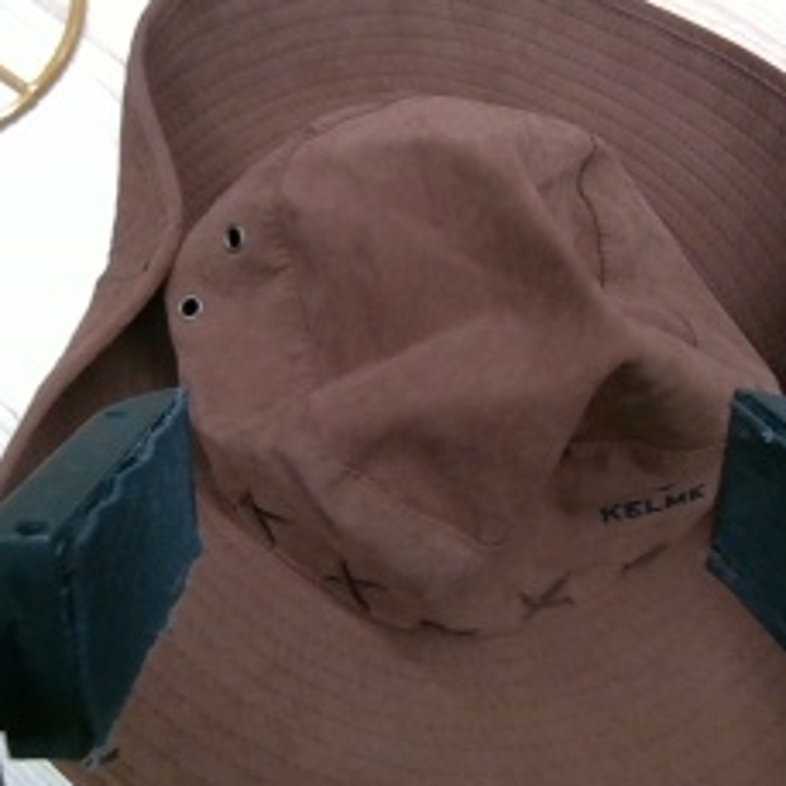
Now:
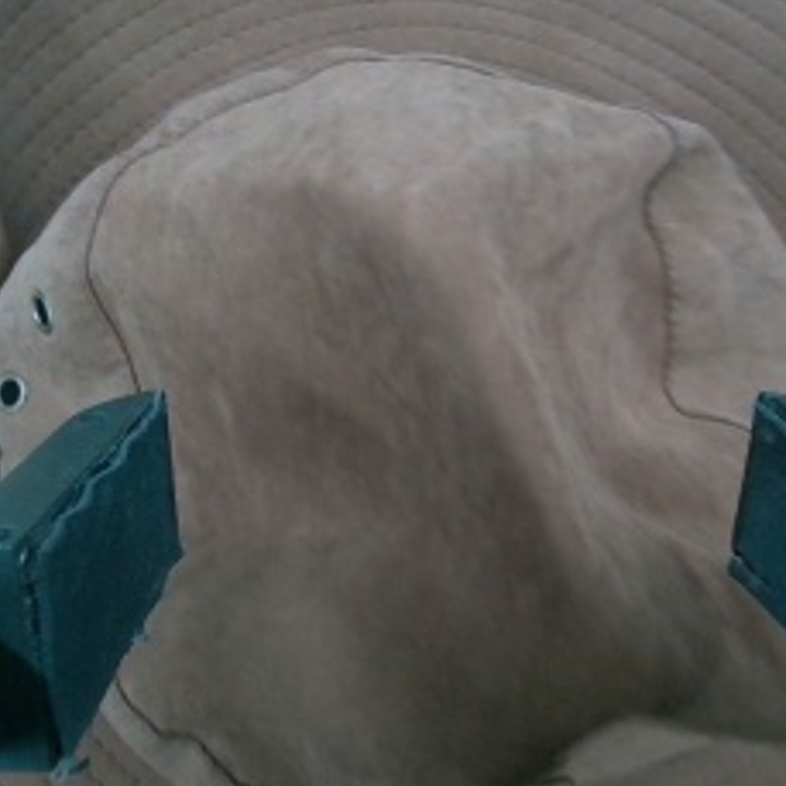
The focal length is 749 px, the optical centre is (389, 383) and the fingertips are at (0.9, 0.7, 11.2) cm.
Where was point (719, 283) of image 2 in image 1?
[626, 230]
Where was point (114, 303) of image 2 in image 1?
[294, 219]
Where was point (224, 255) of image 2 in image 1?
[369, 182]
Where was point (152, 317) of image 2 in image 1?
[317, 227]
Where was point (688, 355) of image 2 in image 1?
[614, 273]
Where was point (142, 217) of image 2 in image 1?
[312, 169]
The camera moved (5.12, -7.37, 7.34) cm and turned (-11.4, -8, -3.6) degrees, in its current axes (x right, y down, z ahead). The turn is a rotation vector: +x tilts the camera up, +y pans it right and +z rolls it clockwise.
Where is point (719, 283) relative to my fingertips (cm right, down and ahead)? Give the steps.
Match in image 1: (626, 230)
Lens distortion: small
With the camera's turn undone = (626, 230) rotated by (11.4, 8, 3.6) degrees = (783, 72)
Disparity in y = 72 − 283 = -211 px
Pixels from centre = 72 − 383 = -311 px
Depth = (focal length × move down − pixels from centre × move ahead) ÷ disparity = (749 × (-7.37) − (-311) × 7.34) ÷ (-211) = (-5520.13 − (-2282.74)) ÷ (-211) = -3237.39 ÷ (-211) = 15.3 cm
Right of the camera = (x − centre x) × depth ÷ focal length = (719 − 389) × 15.3 ÷ 749 = 6.7 cm
Down from the camera = (y − centre y) × depth ÷ focal length = (283 − 383) × 15.3 ÷ 749 = -2.0 cm
Offset = (right, down, depth) − fingertips = (6.7, -2.0, 15.3) − (0.9, 0.7, 11.2) = (5.8, -2.7, 4.1) cm
Is that point where the fingertips would close? no
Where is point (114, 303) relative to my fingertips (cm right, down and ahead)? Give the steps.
Match in image 1: (294, 219)
Lens distortion: small
With the camera's turn undone = (294, 219) rotated by (11.4, 8, 3.6) degrees = (413, 52)
Disparity in x = 413 − 114 = 299 px
Pixels from centre = 413 − 389 = 24 px
Depth = (focal length × move right − pixels from centre × move ahead) ÷ disparity = (749 × 5.12 − 24 × 7.34) ÷ 299 = (3834.88 − 176.16) ÷ 299 = 3658.72 ÷ 299 = 12.2 cm
Right of the camera = (x − centre x) × depth ÷ focal length = (114 − 389) × 12.2 ÷ 749 = -4.5 cm
Down from the camera = (y − centre y) × depth ÷ focal length = (303 − 383) × 12.2 ÷ 749 = -1.3 cm
Offset = (right, down, depth) − fingertips = (-4.5, -1.3, 12.2) − (0.9, 0.7, 11.2) = (-5.4, -2.0, 1.0) cm
Is that point where the fingertips would close? no
